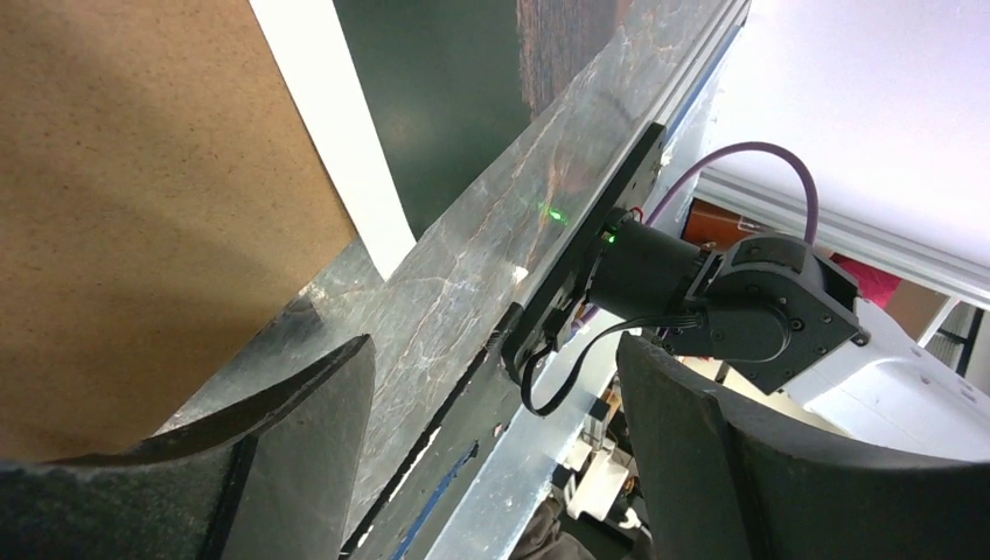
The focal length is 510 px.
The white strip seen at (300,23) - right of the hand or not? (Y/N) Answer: N.
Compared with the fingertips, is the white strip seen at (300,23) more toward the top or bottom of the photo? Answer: Top.
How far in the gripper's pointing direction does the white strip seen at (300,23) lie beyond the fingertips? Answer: About 1.7 cm.
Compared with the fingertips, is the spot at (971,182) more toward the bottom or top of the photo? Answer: Top.
